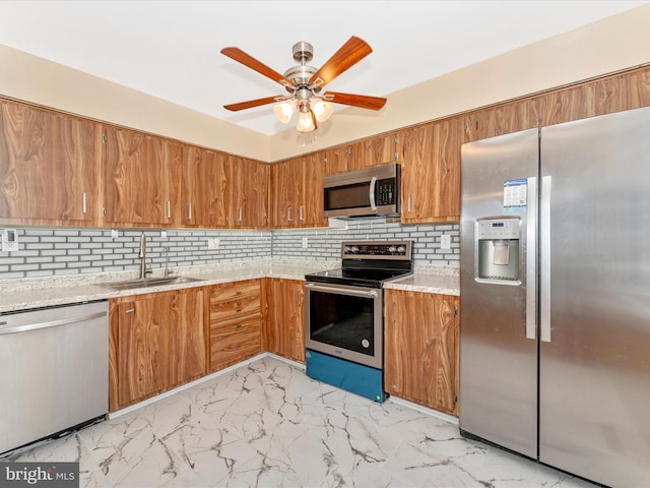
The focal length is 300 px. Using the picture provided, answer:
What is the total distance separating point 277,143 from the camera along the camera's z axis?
11.3 ft

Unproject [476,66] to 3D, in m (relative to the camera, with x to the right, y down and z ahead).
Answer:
(1.07, -1.24, 2.12)

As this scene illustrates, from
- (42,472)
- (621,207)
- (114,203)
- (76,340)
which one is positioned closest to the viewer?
(621,207)

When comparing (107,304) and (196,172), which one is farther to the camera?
(196,172)

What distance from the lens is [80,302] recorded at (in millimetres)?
1950

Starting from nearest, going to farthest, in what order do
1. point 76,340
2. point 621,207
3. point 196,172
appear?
point 621,207, point 76,340, point 196,172

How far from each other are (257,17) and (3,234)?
2236 mm

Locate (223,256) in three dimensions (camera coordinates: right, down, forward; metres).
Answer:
(-1.18, 0.15, 3.52)

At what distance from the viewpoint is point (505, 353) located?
171 cm

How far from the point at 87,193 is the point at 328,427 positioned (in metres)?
2.39

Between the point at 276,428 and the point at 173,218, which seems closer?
the point at 276,428

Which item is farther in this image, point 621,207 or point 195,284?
point 195,284

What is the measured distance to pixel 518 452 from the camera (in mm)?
1688

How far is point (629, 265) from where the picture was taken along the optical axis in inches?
53.9

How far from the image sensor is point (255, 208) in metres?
3.43

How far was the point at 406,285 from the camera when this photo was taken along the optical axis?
2.19 metres

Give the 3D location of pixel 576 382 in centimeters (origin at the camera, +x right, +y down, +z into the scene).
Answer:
(125, 69, 150)

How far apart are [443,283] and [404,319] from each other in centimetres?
39

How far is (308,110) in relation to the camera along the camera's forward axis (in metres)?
1.80

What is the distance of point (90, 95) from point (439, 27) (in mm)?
2424

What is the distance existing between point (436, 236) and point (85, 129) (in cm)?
286

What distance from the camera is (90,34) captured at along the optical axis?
1791mm

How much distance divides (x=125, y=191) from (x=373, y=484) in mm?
2624
